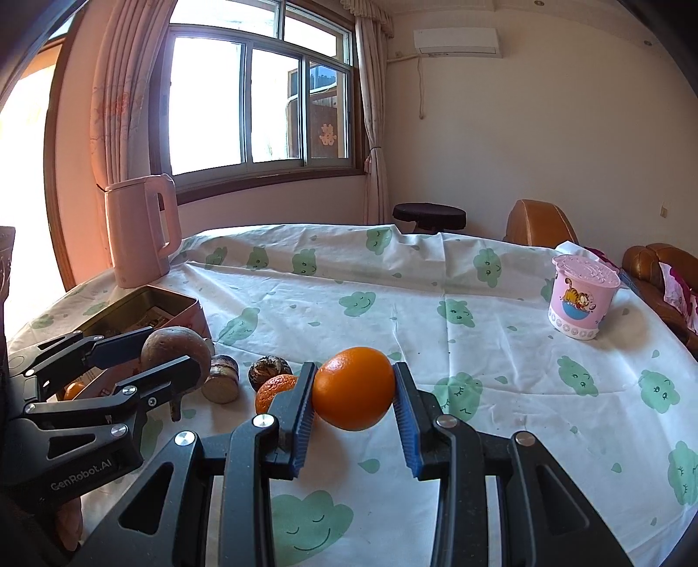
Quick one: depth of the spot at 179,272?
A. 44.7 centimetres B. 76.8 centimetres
A
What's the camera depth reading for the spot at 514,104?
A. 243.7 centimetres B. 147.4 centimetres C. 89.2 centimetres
B
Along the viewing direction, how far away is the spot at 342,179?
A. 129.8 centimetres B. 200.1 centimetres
B
